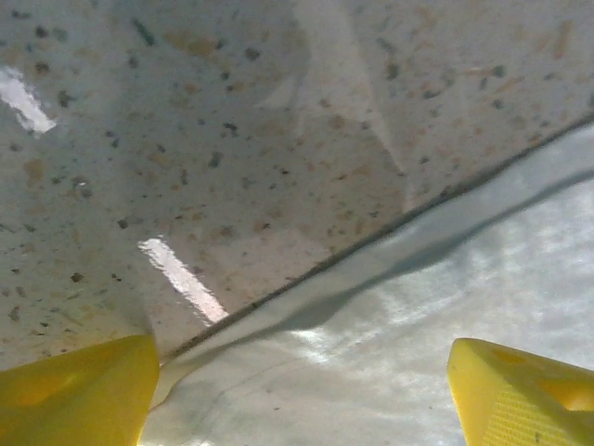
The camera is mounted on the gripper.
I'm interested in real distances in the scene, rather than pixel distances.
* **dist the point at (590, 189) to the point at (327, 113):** 82 millimeters
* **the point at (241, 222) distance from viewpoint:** 82 millimeters
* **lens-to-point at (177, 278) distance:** 85 millimeters
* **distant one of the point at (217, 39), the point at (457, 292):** The point at (457, 292)
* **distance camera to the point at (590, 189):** 100 millimeters
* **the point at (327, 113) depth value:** 73 millimeters
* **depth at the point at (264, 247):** 86 millimeters
